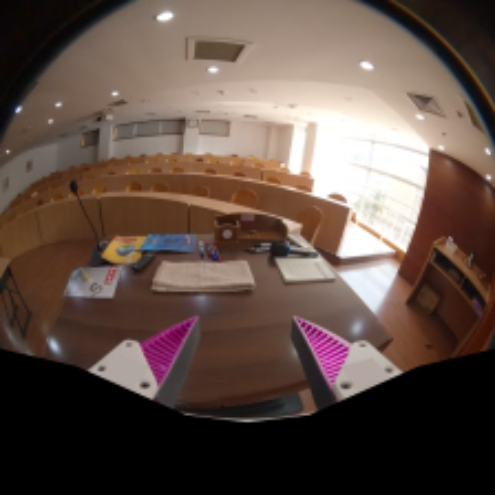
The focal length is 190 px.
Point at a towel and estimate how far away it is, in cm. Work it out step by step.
Position in the image: (204, 277)
Edges: (155, 277), (253, 277)
Span in the image = 253 - 155 = 98 px
Actual span ≈ 37.6 cm
Distance = focal length * actual span / span in the image = 190 * 37.6 / 98 = 72.9 cm
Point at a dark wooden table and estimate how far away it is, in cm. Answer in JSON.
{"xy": [244, 332], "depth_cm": 52.9}
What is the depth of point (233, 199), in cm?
300.8
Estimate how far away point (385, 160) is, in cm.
344.9
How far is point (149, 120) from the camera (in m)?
5.12
